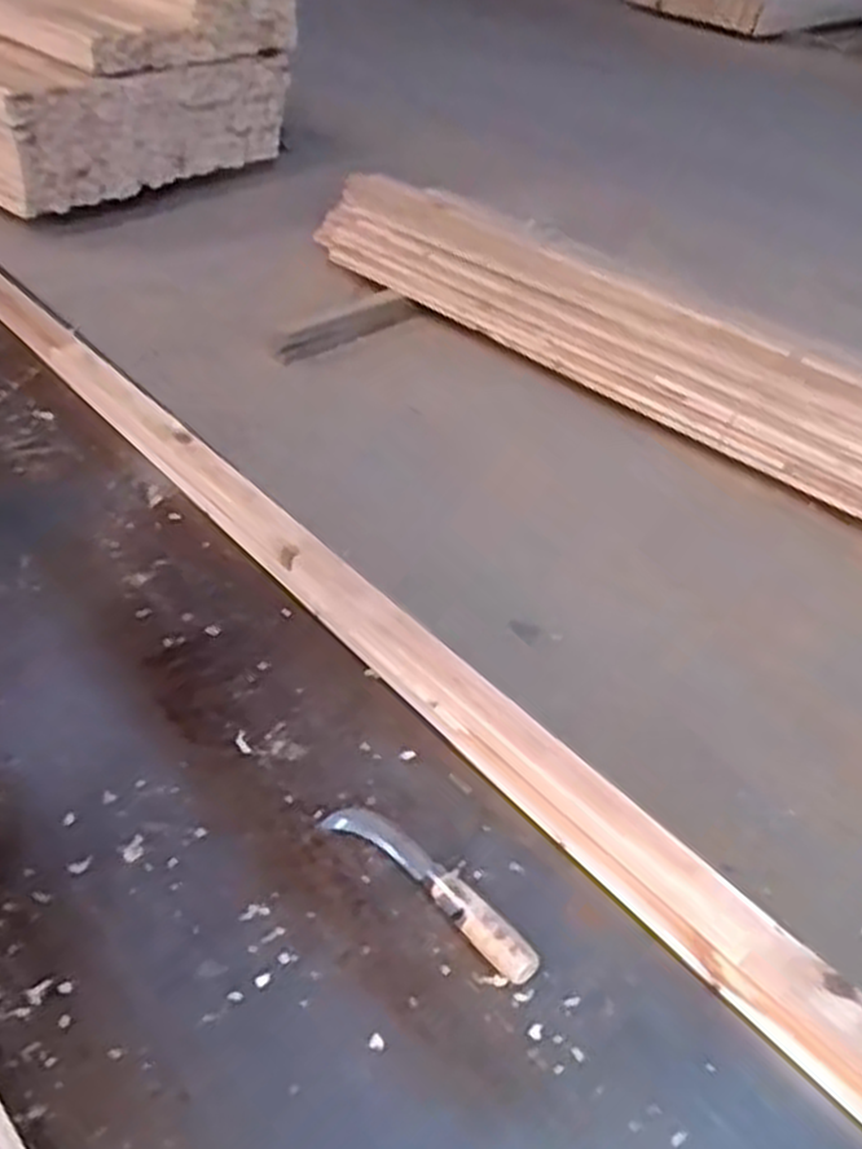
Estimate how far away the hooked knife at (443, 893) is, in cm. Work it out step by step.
Edges: (339, 809), (531, 978)
Actual size across the line of sight ≈ 17.6 cm
Apparent size = √((531 - 339)² + (978 - 809)²) = 256 px
Focal length ≈ 1020 px
Distance from the camera = focal length × actual size / apparent size = 1020 × 17.6 / 256 = 70.1 cm
